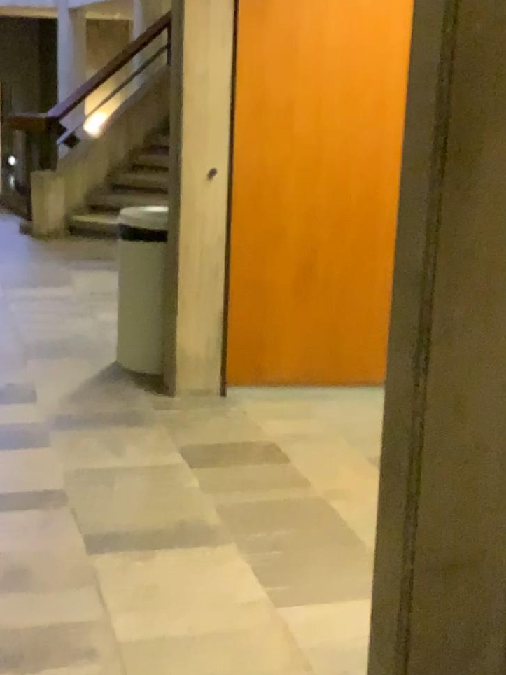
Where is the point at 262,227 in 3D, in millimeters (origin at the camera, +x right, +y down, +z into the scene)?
(40, -465, 4732)

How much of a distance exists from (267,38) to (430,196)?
245cm

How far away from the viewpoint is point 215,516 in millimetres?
3569

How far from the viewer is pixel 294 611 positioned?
9.86 feet

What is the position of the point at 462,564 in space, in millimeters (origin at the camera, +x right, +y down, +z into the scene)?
(467, 506, 2519)

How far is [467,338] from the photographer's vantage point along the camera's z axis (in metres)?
2.37

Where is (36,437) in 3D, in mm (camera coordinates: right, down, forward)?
(-793, 367, 4134)

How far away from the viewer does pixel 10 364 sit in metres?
4.96

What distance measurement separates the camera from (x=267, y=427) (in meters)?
4.41

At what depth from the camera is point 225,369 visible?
4.83 metres

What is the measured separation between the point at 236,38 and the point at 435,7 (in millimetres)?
2450

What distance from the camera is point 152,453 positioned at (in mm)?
4057

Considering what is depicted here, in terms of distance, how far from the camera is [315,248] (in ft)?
15.8

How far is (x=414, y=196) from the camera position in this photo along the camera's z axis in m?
2.30
